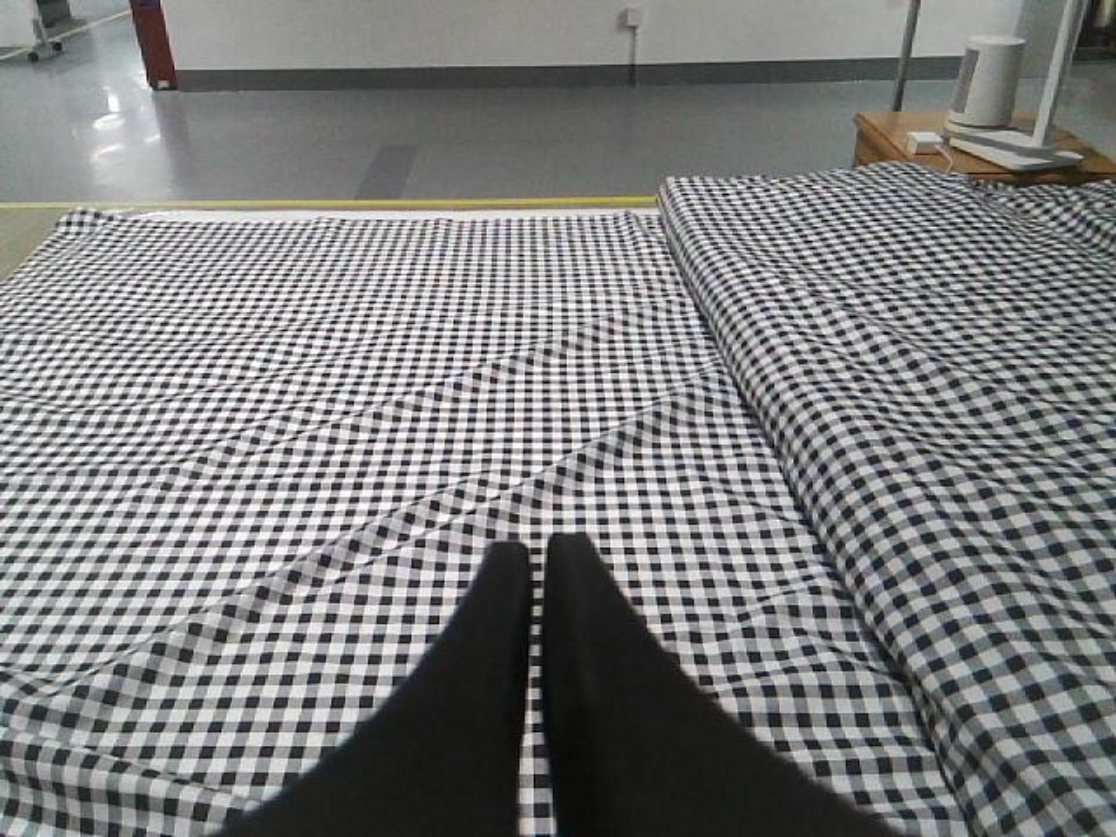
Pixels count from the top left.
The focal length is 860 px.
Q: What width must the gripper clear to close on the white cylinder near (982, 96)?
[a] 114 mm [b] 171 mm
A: a
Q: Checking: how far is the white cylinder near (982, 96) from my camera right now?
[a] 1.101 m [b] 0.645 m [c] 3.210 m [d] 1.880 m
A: d
